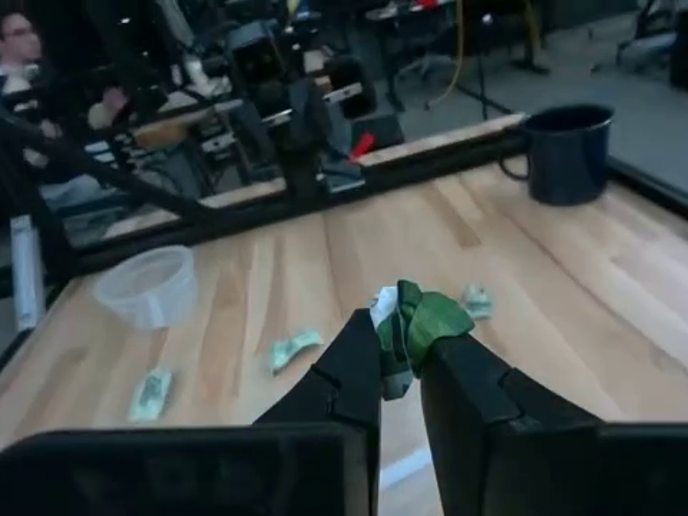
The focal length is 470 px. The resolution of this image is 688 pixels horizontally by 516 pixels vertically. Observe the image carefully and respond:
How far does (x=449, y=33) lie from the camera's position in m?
3.433

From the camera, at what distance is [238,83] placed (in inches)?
17.51

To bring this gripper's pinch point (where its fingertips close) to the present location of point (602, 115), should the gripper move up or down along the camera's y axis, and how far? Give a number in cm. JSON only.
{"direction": "up", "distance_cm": 17.6}

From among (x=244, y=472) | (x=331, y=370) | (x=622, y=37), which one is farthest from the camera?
(x=622, y=37)

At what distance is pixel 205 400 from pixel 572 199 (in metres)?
0.435

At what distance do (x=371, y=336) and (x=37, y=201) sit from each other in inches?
26.73

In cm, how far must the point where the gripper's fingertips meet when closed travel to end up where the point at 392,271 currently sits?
38.8

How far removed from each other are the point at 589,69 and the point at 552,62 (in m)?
0.440

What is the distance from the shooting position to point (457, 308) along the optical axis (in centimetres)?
9.8

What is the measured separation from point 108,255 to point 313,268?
0.324 m

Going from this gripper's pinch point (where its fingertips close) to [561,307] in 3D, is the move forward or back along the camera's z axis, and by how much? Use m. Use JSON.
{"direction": "forward", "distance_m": 0.275}

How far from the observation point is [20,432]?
42.1 centimetres

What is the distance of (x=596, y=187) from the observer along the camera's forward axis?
1.674 ft

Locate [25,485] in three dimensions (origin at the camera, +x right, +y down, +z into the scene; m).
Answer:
(-0.023, 0.016, 0.034)

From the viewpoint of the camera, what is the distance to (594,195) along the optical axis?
51.2cm

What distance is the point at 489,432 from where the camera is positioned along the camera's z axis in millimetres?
63

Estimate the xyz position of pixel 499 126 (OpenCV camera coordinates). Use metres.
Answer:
(0.248, -0.208, 0.724)

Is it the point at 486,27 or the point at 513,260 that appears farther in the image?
the point at 486,27

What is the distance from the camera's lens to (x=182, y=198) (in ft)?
2.165

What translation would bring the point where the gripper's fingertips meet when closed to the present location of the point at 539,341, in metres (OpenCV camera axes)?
(0.138, 0.048, 0.250)

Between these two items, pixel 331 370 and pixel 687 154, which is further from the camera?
pixel 687 154

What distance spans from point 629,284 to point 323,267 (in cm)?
30.7

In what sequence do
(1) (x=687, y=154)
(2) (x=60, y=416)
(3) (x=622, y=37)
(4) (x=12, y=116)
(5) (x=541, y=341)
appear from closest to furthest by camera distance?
1. (5) (x=541, y=341)
2. (2) (x=60, y=416)
3. (4) (x=12, y=116)
4. (1) (x=687, y=154)
5. (3) (x=622, y=37)

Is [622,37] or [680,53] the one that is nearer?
[680,53]

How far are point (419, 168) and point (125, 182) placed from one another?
1.323ft

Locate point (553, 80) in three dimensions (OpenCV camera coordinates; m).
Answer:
(1.573, -1.324, 3.378)

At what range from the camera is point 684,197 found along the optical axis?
0.446 meters
